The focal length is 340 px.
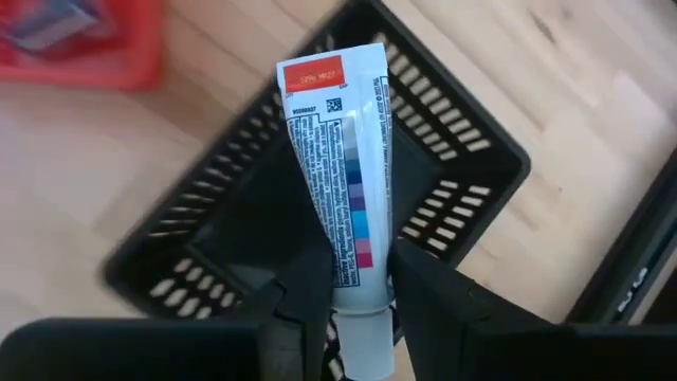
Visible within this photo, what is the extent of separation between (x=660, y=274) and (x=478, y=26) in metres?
0.205

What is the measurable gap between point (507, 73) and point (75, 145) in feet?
0.818

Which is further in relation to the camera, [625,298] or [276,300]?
[625,298]

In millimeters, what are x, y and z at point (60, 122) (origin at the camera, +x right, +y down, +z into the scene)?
(-136, -35, 169)

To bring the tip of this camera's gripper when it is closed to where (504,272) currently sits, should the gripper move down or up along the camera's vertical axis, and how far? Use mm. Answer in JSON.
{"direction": "down", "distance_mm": 33}

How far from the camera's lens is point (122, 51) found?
170 mm

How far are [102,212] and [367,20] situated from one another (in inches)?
6.30

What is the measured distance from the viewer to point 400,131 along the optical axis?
20.0 centimetres

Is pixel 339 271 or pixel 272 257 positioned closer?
pixel 339 271

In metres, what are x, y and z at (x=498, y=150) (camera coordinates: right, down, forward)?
(0.079, -0.020, 0.165)

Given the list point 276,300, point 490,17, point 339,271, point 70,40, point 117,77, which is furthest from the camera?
point 490,17

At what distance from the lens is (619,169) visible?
23.7 cm

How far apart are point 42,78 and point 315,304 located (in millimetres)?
151

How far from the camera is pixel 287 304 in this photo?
64 millimetres

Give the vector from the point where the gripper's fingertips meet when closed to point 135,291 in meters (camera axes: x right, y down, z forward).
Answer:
(-0.084, 0.018, 0.017)

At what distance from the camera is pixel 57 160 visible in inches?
6.67

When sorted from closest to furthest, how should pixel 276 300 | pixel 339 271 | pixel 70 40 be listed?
1. pixel 276 300
2. pixel 339 271
3. pixel 70 40

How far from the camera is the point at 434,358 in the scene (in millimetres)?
74

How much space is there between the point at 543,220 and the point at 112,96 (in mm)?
264

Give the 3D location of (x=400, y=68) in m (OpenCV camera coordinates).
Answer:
(0.031, -0.059, 0.163)

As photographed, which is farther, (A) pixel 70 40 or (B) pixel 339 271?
(A) pixel 70 40

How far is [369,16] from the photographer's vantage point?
150 millimetres

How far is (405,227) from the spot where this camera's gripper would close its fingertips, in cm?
9.5

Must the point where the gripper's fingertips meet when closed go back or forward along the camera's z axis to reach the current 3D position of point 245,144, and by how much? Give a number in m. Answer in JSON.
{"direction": "forward", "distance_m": 0.043}

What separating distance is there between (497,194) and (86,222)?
0.668 feet

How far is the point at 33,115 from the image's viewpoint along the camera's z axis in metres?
0.167

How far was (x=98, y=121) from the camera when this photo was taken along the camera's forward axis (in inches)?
6.79
